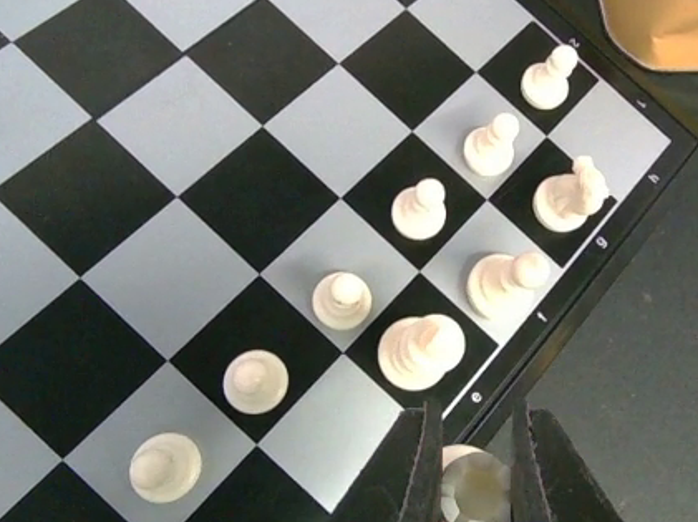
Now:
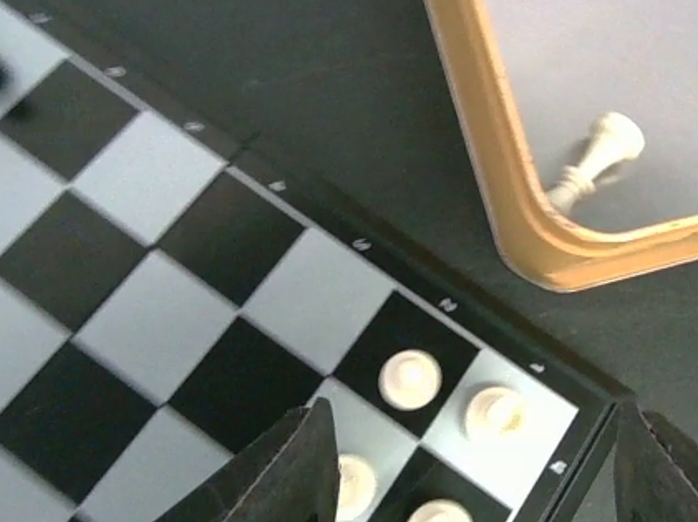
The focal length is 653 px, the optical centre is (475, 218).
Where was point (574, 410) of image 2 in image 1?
[667, 140]
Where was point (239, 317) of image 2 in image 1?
[406, 12]
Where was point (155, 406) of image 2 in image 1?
[334, 61]
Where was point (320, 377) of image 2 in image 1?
[471, 70]
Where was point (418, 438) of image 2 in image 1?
[545, 133]
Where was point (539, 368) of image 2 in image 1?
[642, 105]
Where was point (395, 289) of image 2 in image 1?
[533, 21]
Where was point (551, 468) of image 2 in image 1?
[648, 177]
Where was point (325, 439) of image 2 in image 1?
on the gripper
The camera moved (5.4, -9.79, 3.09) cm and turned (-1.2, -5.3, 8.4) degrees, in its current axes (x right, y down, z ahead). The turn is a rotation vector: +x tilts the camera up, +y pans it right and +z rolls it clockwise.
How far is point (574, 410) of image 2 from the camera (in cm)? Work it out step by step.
Match in image 1: (667, 140)
Lens distortion: small
With the camera's turn undone = (667, 140) rotated by (1.2, 5.3, -8.4) degrees = (720, 91)
Shift in y = 91 − 410 = -319 px
Pixels from centre = 91 − 218 = -127 px
Depth = (focal length × move down − pixels from centre × move ahead) / shift = (653 × (-9.79) − (-127) × 3.09) / (-319) = (-6392.87 − (-392.43)) / (-319) = -6000.44 / (-319) = 18.8 cm
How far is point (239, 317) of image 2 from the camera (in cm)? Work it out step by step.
Match in image 1: (406, 12)
Lens distortion: small
With the camera's turn undone = (406, 12) rotated by (1.2, 5.3, -8.4) degrees = (436, 6)
Shift in y = 6 − 317 = -311 px
Pixels from centre = 6 − 218 = -212 px
Depth = (focal length × move down − pixels from centre × move ahead) / shift = (653 × (-9.79) − (-212) × 3.09) / (-311) = (-6392.87 − (-655.08)) / (-311) = -5737.79 / (-311) = 18.4 cm
